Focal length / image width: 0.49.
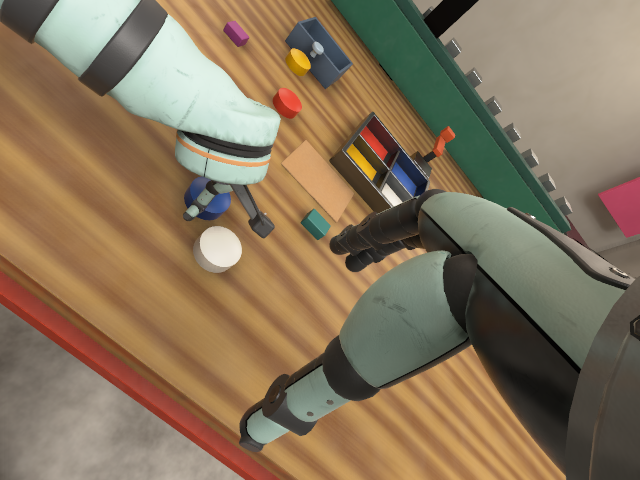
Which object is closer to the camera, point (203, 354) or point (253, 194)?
point (203, 354)

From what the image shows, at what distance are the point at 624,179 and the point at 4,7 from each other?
3.459m

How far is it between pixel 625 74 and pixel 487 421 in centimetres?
267.8

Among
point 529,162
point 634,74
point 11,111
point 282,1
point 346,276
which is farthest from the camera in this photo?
point 634,74

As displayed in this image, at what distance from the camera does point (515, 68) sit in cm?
236.3

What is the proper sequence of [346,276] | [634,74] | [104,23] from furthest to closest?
[634,74], [346,276], [104,23]

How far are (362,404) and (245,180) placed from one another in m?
0.388

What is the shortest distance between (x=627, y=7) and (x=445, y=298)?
3006 mm

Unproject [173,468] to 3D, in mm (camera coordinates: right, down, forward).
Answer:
(-450, 701, 1005)

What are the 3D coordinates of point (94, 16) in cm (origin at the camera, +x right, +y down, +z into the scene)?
(-12.1, -12.0, 17.6)

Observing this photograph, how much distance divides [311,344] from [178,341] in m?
0.186

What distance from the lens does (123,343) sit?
12.79 inches

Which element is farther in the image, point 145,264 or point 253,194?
point 253,194

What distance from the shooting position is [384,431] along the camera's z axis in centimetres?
49.3

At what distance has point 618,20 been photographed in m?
2.029

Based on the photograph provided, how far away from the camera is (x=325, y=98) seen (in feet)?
2.572

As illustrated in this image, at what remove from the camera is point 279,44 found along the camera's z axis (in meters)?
0.747

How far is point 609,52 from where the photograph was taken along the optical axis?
2.130 metres

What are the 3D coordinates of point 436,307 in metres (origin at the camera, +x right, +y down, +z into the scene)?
(0.026, 0.015, 0.073)

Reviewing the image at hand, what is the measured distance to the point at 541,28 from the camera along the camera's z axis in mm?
2183

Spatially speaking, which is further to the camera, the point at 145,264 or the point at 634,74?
the point at 634,74

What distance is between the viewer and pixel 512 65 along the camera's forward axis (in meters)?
2.359

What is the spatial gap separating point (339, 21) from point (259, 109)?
3.223 ft
